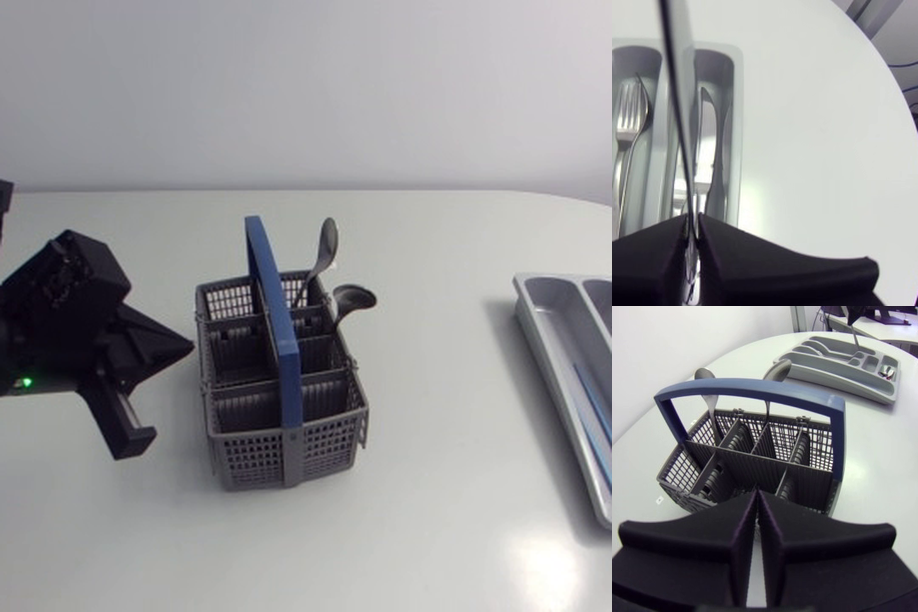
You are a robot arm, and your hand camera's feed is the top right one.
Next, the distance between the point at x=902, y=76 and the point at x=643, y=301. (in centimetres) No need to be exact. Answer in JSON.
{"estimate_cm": 103}
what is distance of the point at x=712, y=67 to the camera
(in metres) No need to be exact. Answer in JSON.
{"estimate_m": 0.24}
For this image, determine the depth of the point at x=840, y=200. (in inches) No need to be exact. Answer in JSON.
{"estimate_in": 11}
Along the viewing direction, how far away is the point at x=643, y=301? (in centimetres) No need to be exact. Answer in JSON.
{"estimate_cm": 3}
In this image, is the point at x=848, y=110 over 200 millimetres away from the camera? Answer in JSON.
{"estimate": true}
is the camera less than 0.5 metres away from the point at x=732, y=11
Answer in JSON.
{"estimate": true}
